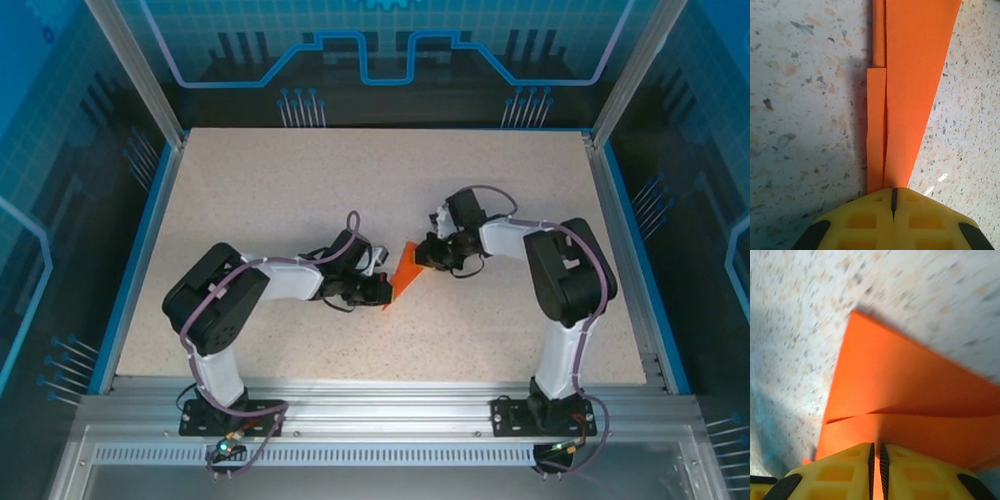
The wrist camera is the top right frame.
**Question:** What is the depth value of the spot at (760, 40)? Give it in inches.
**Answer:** 2.3 inches

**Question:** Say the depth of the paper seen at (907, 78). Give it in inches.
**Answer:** 3.4 inches

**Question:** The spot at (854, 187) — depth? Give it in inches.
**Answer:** 3.3 inches

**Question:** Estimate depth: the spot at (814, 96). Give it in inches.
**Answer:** 2.8 inches

